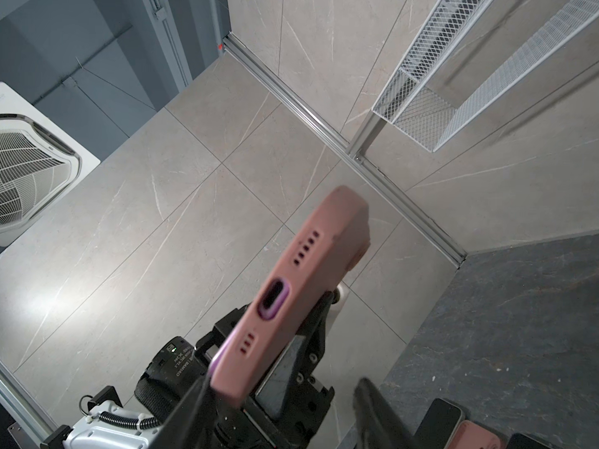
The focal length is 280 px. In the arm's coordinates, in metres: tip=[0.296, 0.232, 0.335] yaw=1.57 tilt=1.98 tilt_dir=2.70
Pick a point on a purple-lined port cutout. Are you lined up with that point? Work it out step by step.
Purple-lined port cutout: at (278, 290)
Spot straight below the gripper: below the picture
Offset right in the picture ≈ 0.022 m
Offset up in the picture ≈ -0.019 m (as if seen from straight overhead; perspective puts the point's pixel above the landing spot)
Picture right, in the arm's axes = (cos(yaw), sin(yaw)) = (cos(1.57), sin(1.57)) = (0.001, 1.000)
Picture up, in the arm's axes = (-sin(yaw), cos(yaw)) = (-1.000, 0.001)
Move = offset right × picture right + offset up × picture up = 0.022 × (0.001, 1.000) + (-0.019) × (-1.000, 0.001) = (0.019, 0.022) m
Goal = tip + move = (0.296, 0.232) + (0.019, 0.022) = (0.315, 0.254) m
Length of the move = √(0.019² + 0.022²) = 0.029 m
Lined up (within 0.02 m)? 0.029 ≥ 0.02, so no
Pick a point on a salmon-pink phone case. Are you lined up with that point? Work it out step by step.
Salmon-pink phone case: at (328, 247)
Spot straight below the gripper: below the picture
Offset right in the picture ≈ 0.039 m
Offset up in the picture ≈ -0.023 m (as if seen from straight overhead; perspective puts the point's pixel above the landing spot)
Picture right, in the arm's axes = (cos(yaw), sin(yaw)) = (cos(1.57), sin(1.57)) = (0.001, 1.000)
Picture up, in the arm's axes = (-sin(yaw), cos(yaw)) = (-1.000, 0.001)
Move = offset right × picture right + offset up × picture up = 0.039 × (0.001, 1.000) + (-0.023) × (-1.000, 0.001) = (0.023, 0.039) m
Goal = tip + move = (0.296, 0.232) + (0.023, 0.039) = (0.319, 0.271) m
Length of the move = √(0.023² + 0.039²) = 0.045 m
Lined up (within 0.02 m)? 0.045 ≥ 0.02, so no
